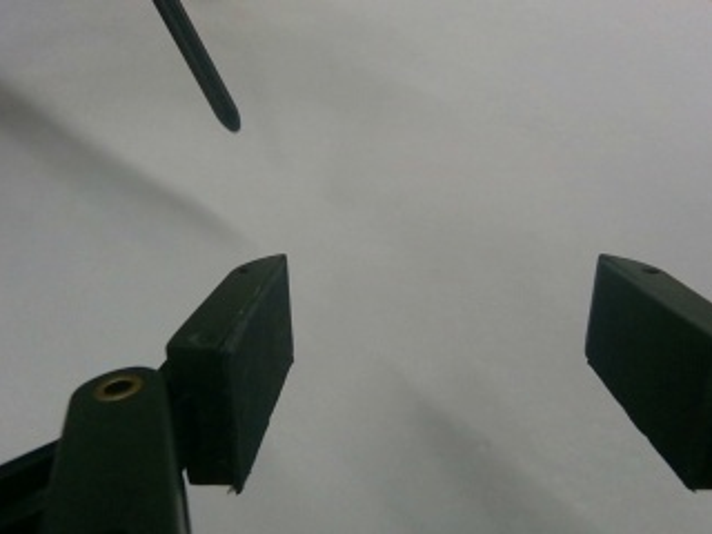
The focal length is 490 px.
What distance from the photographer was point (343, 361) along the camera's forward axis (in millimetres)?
161

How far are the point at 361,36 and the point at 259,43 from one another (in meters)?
0.06

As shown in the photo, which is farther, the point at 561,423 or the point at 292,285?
the point at 292,285

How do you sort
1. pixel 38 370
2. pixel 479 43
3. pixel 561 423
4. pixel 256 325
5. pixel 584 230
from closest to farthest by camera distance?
pixel 256 325 → pixel 561 423 → pixel 38 370 → pixel 584 230 → pixel 479 43

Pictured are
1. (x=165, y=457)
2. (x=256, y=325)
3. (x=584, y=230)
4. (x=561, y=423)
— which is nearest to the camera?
(x=165, y=457)

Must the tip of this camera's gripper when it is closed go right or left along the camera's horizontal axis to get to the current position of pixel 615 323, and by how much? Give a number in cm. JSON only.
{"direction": "right", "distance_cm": 3.2}

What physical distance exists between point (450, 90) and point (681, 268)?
14.5 centimetres

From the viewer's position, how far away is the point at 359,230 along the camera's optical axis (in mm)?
197

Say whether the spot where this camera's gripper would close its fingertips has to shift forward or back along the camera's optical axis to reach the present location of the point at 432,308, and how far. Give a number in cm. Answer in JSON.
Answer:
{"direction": "forward", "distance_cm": 6.1}

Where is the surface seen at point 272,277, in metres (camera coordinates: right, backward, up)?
(-0.015, -0.092, -0.002)

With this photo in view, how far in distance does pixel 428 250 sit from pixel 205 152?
0.12 metres

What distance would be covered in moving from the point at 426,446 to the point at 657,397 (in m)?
0.08

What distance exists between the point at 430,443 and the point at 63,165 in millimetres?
203

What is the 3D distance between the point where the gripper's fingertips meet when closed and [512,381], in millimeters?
61

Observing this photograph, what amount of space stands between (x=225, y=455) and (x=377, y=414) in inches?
3.28

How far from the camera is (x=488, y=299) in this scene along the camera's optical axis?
173 millimetres

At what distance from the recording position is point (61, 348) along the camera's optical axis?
0.17m

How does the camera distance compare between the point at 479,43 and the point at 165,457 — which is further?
the point at 479,43

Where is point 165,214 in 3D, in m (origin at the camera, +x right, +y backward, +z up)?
(-0.078, -0.208, 0.022)

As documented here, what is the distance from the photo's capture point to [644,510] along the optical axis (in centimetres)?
12.7

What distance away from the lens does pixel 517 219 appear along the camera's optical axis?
0.20 meters

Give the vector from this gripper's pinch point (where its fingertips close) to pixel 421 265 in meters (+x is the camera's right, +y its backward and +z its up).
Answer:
(0.007, -0.072, 0.007)

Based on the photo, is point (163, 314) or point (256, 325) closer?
point (256, 325)

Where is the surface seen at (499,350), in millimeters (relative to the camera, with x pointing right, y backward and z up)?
(49, -160, -28)

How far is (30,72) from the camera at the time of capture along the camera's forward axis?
280 mm

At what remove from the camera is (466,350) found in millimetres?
161

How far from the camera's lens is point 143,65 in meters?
0.28
